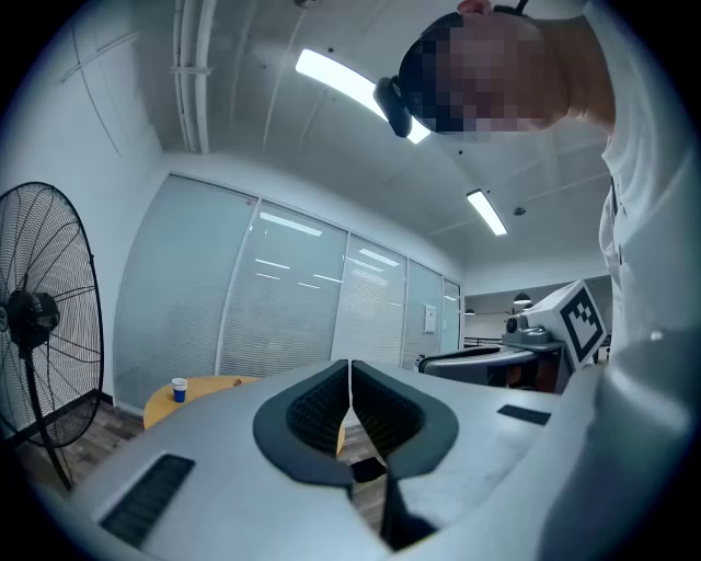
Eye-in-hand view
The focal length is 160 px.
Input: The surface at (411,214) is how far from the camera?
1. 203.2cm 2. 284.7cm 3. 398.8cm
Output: 2.
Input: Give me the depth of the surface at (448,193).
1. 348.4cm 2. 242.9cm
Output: 2.
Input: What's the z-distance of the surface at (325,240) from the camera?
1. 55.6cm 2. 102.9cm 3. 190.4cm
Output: 3.
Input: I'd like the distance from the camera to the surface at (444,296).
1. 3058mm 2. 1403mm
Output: 1.
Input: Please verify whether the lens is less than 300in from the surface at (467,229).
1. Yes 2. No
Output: 1.
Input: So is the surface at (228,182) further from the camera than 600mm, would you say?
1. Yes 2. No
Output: 1.
